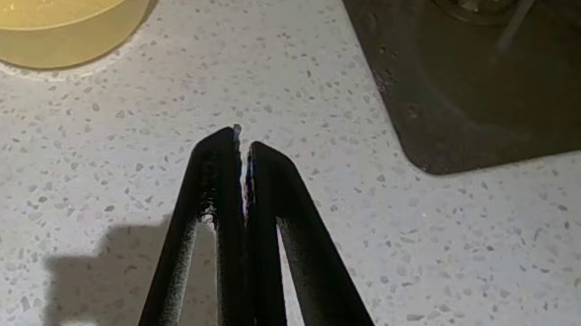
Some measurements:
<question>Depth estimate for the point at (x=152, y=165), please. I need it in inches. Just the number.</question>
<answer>11.2</answer>
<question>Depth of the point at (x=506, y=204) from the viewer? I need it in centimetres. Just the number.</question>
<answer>30.7</answer>
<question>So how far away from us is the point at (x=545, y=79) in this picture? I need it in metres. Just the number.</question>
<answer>0.630</answer>
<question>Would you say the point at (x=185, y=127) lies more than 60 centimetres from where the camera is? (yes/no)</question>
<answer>no</answer>
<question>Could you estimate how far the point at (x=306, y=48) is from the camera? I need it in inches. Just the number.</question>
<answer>13.0</answer>
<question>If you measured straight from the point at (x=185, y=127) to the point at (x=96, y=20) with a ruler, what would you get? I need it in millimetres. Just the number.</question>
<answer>64</answer>
